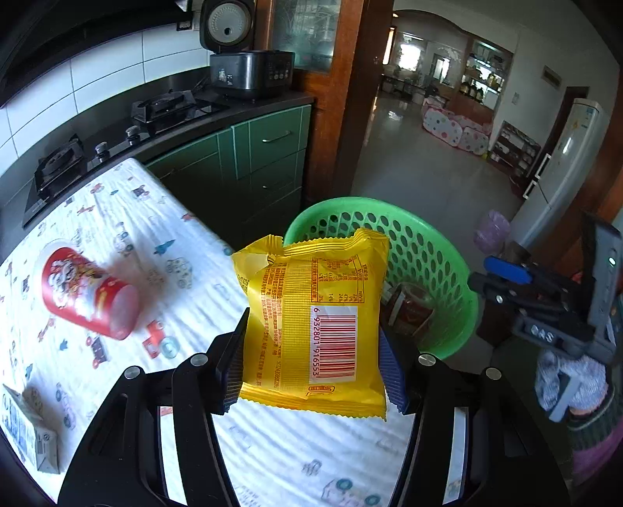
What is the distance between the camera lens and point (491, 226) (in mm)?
1409

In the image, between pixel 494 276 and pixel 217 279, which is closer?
pixel 494 276

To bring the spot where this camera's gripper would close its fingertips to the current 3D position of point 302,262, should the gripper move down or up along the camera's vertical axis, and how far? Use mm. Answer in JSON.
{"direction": "up", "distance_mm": 30}

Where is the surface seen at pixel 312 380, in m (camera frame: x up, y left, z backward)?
(-0.054, 0.000, -0.092)

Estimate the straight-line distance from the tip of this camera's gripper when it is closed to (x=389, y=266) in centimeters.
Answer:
34.1

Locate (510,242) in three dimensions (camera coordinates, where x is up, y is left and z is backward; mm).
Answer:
(69, -1416, -1303)

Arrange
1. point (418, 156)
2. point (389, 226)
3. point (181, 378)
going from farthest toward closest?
point (418, 156)
point (389, 226)
point (181, 378)

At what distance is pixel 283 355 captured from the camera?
0.311 ft

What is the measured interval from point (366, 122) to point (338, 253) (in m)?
1.172

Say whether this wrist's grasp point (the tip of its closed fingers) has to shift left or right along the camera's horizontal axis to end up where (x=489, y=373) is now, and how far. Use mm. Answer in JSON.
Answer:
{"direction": "right", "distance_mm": 62}

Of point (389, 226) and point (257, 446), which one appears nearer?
point (257, 446)

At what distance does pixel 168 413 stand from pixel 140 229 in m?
0.241

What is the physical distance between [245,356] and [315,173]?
113.7cm

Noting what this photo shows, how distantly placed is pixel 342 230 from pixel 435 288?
18.6 centimetres

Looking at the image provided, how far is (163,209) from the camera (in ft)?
0.979

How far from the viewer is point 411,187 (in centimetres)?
192.2

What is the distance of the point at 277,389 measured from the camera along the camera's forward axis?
0.297 ft

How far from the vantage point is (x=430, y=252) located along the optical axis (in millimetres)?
372

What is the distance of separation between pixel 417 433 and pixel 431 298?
1.161 feet

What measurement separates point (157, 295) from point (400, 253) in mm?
384

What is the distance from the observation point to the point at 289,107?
2.603 feet

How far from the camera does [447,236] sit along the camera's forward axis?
61.08 inches

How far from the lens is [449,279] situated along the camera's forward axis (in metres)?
0.334

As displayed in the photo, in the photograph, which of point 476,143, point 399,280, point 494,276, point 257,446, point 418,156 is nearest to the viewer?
point 257,446

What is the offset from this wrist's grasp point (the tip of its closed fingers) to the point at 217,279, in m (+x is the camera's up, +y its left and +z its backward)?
(0.006, 0.100, -0.107)

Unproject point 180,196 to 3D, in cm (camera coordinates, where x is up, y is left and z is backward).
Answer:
(16.8, 40.4, -63.5)

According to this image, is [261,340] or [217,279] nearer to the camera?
[261,340]
